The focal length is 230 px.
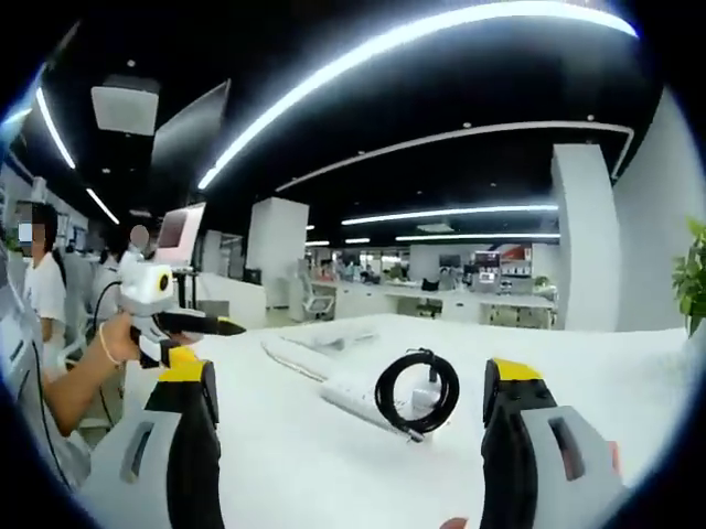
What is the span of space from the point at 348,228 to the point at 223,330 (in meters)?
5.222

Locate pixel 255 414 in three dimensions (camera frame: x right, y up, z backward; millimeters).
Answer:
(-136, -216, -260)

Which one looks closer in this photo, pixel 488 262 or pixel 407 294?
pixel 407 294

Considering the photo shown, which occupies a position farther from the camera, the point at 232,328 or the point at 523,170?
the point at 523,170

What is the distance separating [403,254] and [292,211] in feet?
8.675

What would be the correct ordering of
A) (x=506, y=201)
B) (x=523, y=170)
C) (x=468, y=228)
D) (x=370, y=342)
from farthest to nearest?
1. (x=468, y=228)
2. (x=506, y=201)
3. (x=523, y=170)
4. (x=370, y=342)

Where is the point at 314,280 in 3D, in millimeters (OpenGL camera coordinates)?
(-601, -281, -3822)

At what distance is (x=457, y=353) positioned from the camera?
56.7cm

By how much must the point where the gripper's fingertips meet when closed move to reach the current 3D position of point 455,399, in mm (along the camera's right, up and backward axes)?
(107, -100, -87)

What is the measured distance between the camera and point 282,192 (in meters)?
5.045

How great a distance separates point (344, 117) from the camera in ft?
8.191

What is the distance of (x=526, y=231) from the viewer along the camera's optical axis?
155.71 inches

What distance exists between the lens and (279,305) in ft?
14.933

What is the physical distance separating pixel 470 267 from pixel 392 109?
3621 millimetres

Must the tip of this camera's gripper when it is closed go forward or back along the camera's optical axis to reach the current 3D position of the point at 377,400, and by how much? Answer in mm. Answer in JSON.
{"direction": "forward", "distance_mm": 83}

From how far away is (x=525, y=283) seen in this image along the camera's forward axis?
11.845 feet

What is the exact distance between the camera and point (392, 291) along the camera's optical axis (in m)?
3.051

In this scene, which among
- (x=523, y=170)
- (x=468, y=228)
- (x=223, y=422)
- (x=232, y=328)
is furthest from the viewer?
(x=468, y=228)

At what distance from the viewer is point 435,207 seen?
15.348ft

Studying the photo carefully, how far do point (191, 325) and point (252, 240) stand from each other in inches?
197.60

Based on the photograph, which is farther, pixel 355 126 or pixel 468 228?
pixel 468 228

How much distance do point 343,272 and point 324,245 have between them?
1.170 meters

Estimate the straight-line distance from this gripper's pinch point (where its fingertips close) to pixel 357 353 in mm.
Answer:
482

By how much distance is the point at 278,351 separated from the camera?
0.530 meters

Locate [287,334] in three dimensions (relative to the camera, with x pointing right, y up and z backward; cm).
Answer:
(-20.6, -22.9, -70.8)

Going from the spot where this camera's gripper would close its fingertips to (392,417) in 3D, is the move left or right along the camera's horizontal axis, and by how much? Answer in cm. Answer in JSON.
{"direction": "right", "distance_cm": 3.1}

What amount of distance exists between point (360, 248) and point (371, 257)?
331 millimetres
